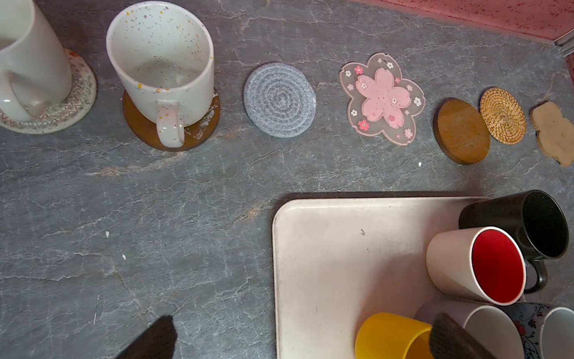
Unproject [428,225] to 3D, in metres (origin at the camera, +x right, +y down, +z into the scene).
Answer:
(0.212, 0.064, 0.402)

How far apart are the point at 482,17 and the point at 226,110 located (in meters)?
0.584

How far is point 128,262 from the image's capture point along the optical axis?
0.308 m

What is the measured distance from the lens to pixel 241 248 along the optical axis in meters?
0.337

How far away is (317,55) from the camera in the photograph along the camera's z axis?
43.0cm

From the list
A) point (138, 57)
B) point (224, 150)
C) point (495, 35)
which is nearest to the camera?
point (138, 57)

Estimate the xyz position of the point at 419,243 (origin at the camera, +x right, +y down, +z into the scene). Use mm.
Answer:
(192, 87, 392)

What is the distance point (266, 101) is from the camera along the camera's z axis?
0.383m

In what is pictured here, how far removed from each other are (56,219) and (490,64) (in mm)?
730

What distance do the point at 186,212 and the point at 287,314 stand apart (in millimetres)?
163

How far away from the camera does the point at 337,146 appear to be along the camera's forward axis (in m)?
0.401

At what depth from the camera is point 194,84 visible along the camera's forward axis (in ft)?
0.852

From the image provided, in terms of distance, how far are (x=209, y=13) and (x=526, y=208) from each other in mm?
521

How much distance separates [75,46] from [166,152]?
0.164m

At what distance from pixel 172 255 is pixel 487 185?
0.494 meters

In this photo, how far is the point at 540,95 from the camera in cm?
54.1

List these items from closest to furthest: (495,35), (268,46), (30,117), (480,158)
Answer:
(30,117)
(268,46)
(480,158)
(495,35)

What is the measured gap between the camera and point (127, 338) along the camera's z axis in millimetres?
292

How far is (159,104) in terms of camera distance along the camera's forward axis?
262 mm

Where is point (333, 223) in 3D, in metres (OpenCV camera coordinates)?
(0.063, 0.055, 0.368)

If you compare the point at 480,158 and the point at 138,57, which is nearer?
the point at 138,57

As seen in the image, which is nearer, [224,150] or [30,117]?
[30,117]

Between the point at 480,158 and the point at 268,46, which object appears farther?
the point at 480,158
